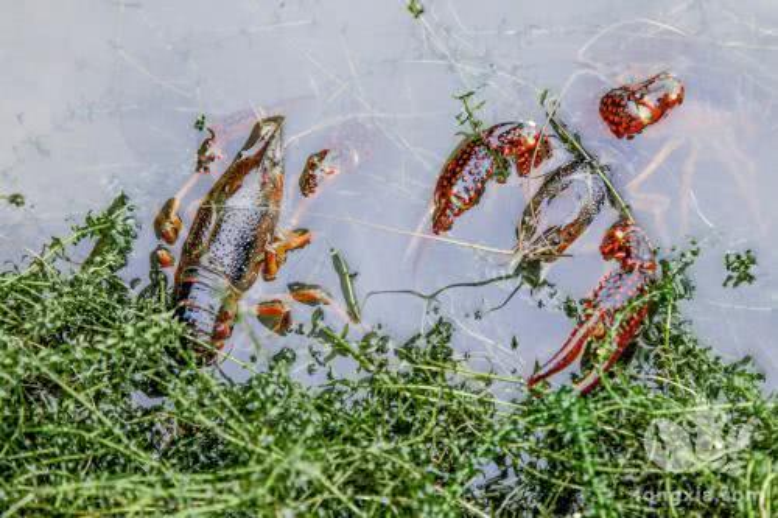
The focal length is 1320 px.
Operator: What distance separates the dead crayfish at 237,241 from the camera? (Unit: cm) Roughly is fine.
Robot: Close to 39 cm.
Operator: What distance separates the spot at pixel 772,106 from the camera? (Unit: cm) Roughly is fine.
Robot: Close to 39 cm.
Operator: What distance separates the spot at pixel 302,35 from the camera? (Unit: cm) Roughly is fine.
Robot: Close to 40 cm.
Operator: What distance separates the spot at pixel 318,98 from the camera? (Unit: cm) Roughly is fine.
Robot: Close to 40 cm.
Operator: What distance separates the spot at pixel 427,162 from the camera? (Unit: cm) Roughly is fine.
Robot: Close to 39 cm.
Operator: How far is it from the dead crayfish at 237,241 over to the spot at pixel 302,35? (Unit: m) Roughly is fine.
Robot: Around 0.07 m, point to point.
